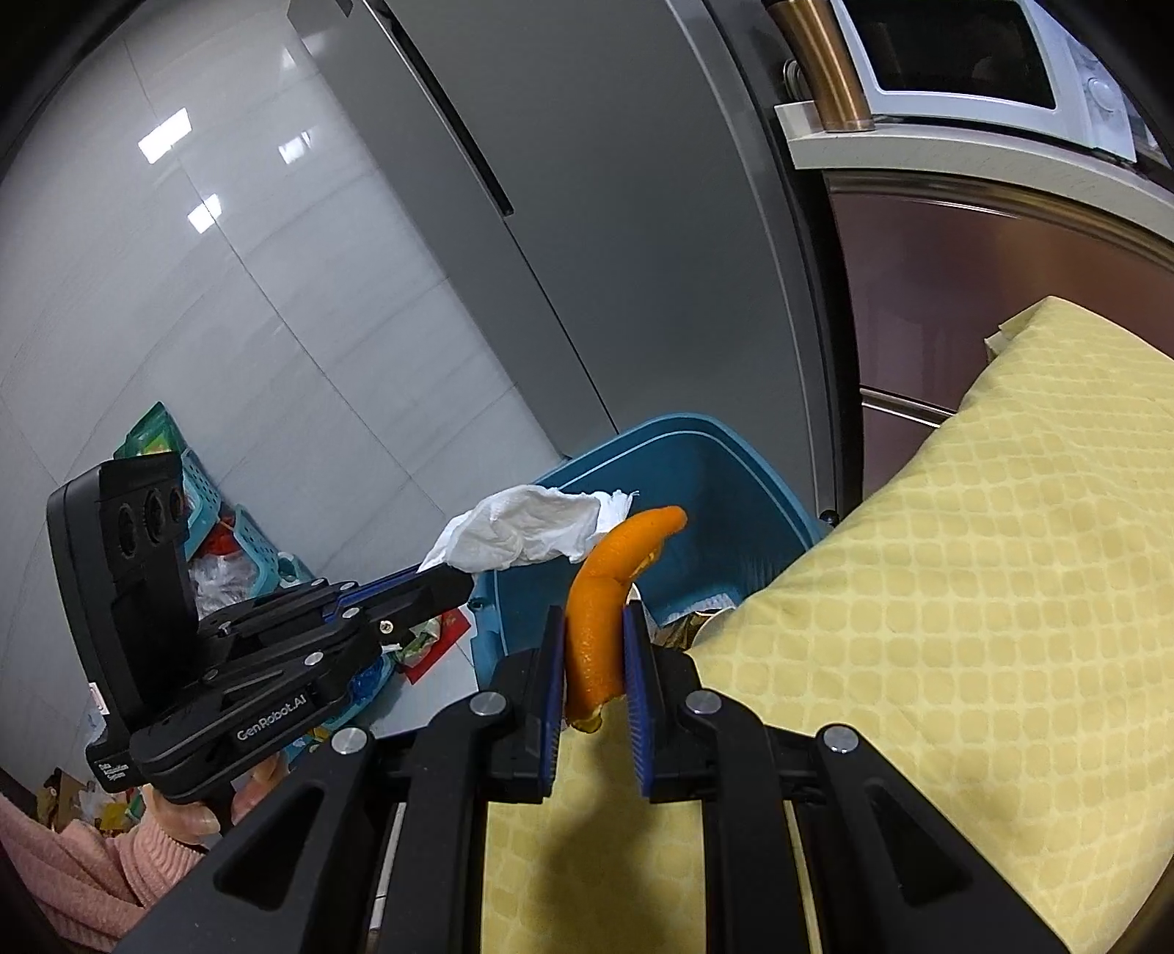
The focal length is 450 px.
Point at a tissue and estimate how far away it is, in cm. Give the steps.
Position in the image: (529, 533)
Opposite edges: (436, 540), (629, 512)
Span in the image = sqrt((629 - 436)^2 + (540 - 512)^2) = 195 px
Real span: about 7.9 cm
Depth = focal length * real span / span in the image = 450 * 7.9 / 195 = 18.2 cm
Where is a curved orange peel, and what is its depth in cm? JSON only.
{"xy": [610, 588], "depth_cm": 12.6}
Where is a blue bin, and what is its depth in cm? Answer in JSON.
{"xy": [742, 529], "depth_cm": 32.0}
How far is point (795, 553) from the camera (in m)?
0.23
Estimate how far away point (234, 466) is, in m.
0.90
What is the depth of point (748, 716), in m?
0.07
